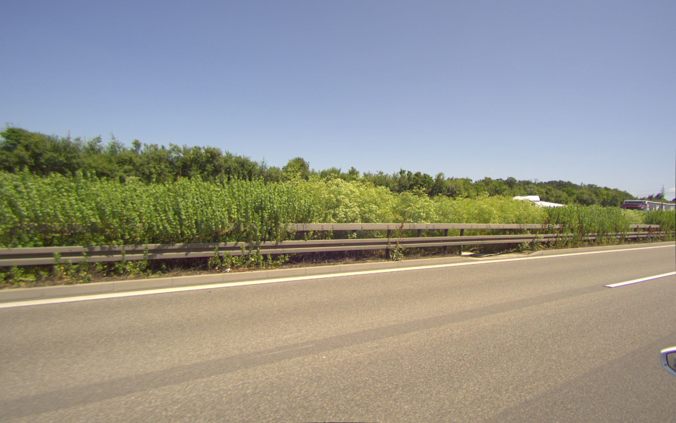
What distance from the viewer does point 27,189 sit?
6445 mm

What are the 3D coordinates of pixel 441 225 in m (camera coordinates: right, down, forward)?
(3.54, 0.38, 12.14)

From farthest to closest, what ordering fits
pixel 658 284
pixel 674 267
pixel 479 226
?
pixel 479 226, pixel 674 267, pixel 658 284

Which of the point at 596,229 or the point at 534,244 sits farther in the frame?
the point at 596,229

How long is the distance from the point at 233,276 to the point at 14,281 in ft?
12.2

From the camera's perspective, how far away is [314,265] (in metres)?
8.77

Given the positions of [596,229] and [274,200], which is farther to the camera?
[596,229]

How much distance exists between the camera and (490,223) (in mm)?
13670

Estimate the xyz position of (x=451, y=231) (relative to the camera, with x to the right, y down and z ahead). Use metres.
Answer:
(4.22, 0.63, 13.23)

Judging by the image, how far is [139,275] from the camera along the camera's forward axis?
23.1 ft

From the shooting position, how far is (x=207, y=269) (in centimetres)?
777

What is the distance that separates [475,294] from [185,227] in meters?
6.09

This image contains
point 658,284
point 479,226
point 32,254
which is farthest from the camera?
point 479,226

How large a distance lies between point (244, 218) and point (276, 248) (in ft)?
3.59

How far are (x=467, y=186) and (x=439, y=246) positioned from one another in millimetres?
41759

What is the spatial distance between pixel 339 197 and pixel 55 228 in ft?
21.6

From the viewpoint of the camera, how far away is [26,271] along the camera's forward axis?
630 cm

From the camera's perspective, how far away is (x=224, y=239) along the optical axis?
810 cm

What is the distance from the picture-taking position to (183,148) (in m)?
31.7

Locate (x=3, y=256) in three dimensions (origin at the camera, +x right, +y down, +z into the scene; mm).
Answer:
(-5880, 711, 6044)

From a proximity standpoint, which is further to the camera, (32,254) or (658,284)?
(658,284)

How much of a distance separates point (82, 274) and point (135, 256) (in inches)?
35.7

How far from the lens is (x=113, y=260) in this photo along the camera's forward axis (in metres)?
7.01
